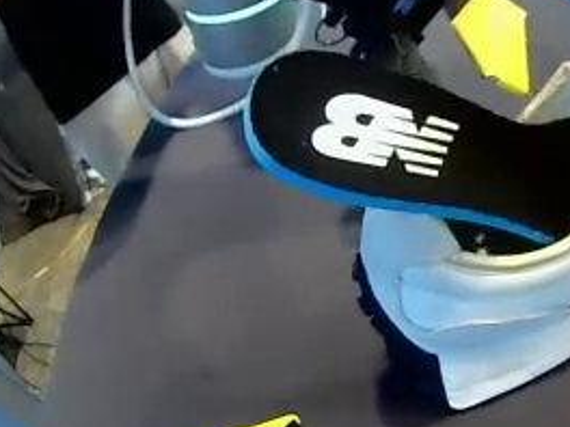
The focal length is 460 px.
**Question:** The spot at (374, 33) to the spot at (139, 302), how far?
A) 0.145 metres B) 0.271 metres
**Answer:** B) 0.271 metres

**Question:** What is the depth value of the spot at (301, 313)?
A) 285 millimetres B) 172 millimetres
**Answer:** A) 285 millimetres

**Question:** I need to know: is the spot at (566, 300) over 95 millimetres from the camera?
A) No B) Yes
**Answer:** B) Yes

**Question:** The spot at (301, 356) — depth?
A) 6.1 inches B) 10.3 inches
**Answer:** B) 10.3 inches

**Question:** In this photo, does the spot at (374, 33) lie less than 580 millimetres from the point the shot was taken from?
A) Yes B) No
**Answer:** A) Yes

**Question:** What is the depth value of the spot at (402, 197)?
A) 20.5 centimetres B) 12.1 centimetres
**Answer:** B) 12.1 centimetres

